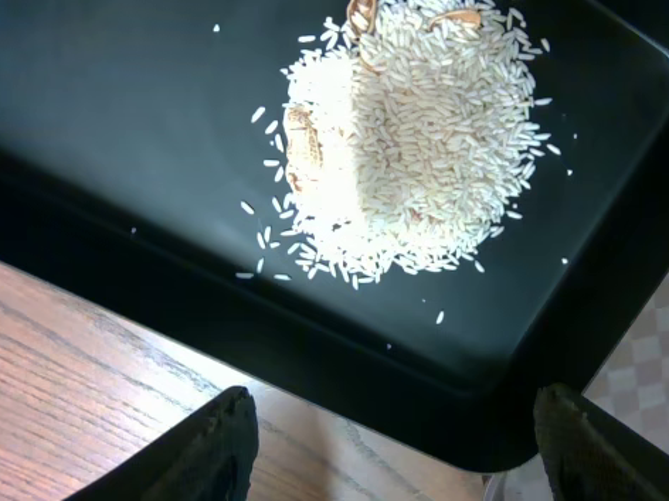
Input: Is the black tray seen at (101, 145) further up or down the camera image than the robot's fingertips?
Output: Up.
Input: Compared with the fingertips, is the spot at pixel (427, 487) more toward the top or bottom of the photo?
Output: Bottom.
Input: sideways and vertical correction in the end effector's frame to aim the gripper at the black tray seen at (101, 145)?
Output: 11.2cm to the left / 3.0cm up.
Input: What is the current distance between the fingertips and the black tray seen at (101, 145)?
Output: Around 15.5cm.
